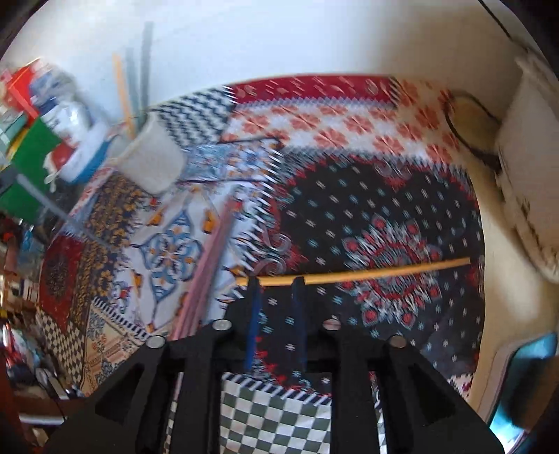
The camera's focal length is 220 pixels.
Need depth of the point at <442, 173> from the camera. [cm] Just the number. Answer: 19.1
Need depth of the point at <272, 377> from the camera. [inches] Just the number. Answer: 6.3
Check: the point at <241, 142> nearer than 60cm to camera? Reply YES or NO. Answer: YES
